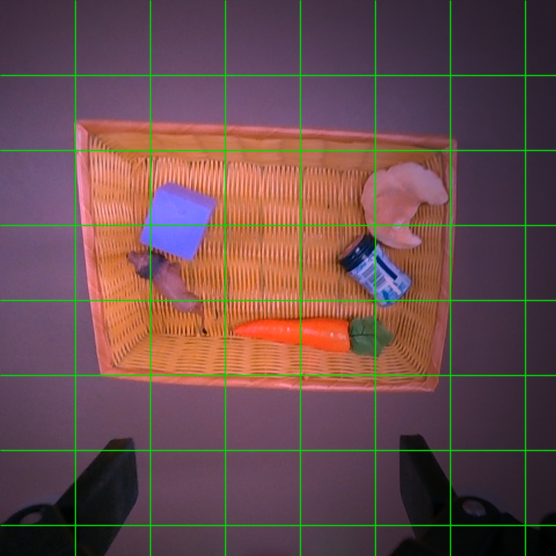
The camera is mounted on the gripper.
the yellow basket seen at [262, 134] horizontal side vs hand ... left
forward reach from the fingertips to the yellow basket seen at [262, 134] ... 313 mm
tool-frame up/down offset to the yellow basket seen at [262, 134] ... up 173 mm
